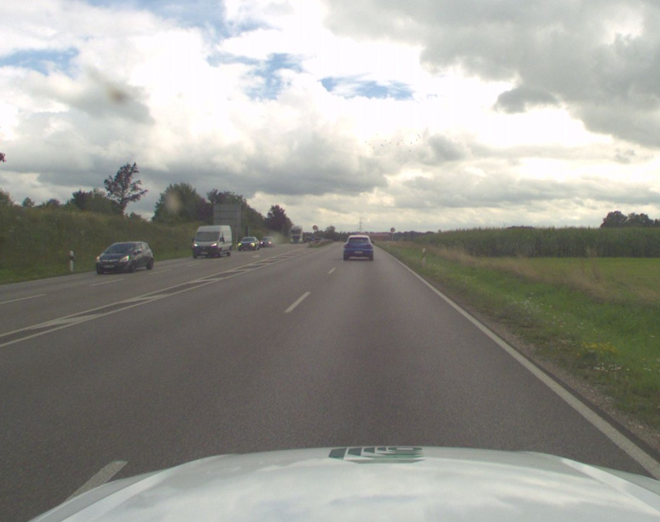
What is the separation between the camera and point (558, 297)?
14.5 metres

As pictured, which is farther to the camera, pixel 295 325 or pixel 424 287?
pixel 424 287

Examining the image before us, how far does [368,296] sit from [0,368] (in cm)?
863

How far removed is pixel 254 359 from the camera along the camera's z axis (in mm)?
7329

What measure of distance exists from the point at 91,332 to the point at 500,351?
6.68 meters

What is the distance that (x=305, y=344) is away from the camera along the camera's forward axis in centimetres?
820

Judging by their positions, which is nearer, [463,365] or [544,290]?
[463,365]

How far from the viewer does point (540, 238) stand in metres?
43.5

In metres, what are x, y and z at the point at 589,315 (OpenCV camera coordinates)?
(5.51, 1.13, 11.72)

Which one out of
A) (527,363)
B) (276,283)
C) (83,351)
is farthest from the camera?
(276,283)

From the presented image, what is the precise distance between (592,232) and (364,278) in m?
33.0

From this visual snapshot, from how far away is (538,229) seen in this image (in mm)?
48222

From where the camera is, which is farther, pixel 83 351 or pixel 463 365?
pixel 83 351

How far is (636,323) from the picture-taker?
1007 cm

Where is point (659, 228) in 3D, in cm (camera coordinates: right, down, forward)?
(2832, -270, 4671)

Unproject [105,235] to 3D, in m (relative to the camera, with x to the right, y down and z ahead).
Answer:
(-16.48, -1.98, 43.65)

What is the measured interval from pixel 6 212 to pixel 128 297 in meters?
25.0

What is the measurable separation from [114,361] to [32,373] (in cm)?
88

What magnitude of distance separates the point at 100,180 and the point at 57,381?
46.1 m

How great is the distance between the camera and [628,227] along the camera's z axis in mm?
48546

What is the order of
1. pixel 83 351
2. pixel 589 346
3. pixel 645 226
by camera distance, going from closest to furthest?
pixel 589 346, pixel 83 351, pixel 645 226

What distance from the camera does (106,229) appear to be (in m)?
47.0

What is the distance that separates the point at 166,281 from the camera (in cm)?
2167
